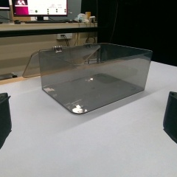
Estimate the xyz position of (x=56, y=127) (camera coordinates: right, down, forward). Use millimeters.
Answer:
(-54, 66, 265)

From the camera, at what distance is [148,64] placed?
0.396 meters

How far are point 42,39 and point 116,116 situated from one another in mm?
1385

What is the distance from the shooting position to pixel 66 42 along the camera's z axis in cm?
165.9

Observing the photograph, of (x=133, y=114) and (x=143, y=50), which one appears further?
(x=143, y=50)

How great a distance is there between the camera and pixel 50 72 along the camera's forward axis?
333mm

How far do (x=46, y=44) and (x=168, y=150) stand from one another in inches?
59.00

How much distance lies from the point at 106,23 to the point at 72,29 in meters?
0.411

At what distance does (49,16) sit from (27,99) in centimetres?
169.3

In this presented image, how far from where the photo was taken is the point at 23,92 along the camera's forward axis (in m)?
0.381

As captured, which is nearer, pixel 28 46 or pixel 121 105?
pixel 121 105

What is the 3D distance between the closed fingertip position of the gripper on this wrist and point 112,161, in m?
0.135

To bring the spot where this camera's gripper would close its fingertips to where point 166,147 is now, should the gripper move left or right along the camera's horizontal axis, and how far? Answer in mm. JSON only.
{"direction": "right", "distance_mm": 116}

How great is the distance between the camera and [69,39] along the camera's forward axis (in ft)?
5.476

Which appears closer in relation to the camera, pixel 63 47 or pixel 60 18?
pixel 63 47

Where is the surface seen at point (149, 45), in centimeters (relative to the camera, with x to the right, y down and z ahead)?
(55.4, -39.8, 154.5)

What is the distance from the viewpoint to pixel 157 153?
23.0 centimetres

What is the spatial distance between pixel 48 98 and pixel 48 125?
3.98 inches

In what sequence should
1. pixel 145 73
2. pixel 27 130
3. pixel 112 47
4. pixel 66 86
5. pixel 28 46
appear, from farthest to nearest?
1. pixel 28 46
2. pixel 112 47
3. pixel 145 73
4. pixel 66 86
5. pixel 27 130

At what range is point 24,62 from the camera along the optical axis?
1.481 meters

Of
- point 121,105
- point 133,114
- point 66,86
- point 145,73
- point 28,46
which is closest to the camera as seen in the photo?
point 66,86

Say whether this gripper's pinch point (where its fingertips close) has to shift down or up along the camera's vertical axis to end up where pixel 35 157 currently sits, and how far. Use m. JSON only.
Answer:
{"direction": "down", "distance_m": 0.085}

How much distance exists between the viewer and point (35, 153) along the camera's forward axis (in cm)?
21.2

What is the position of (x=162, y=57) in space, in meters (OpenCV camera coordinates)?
(0.638, -0.267, 1.473)

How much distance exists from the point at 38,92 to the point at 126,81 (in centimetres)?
21.0

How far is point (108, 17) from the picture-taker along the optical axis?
1.534 meters

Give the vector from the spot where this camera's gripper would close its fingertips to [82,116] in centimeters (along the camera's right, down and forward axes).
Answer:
(-0.9, 4.6, 18.7)
